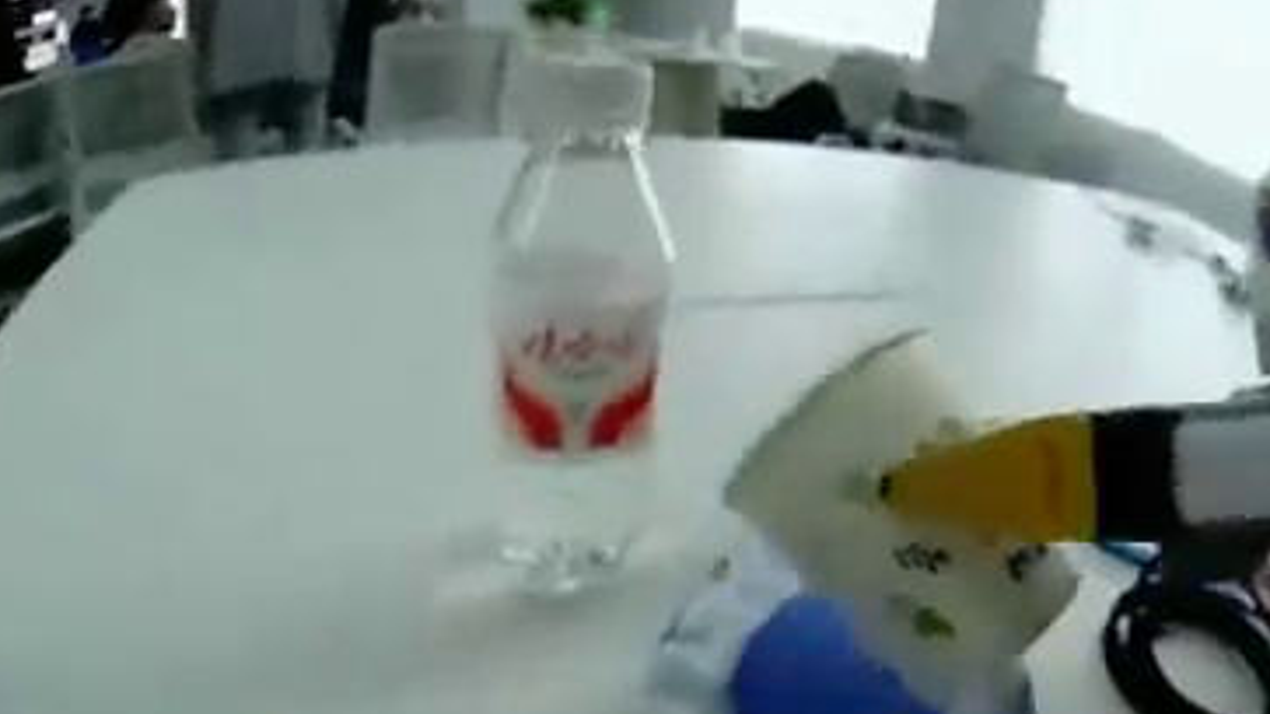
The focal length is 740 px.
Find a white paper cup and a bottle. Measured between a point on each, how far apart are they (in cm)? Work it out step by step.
White paper cup: pixel (949, 603), depth ≈ 16.2 cm
Bottle: pixel (582, 253), depth ≈ 19.9 cm
Offset across the image ≈ 12.7 cm
Depth offset = 19.9 − 16.2 = 3.7 cm
Straight-line distance = √(offset across the image² + depth offset²) = √(12.7² + 3.7²) = 13.2 cm
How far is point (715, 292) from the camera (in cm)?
51.7
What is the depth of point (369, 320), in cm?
44.8
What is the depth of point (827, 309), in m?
0.512
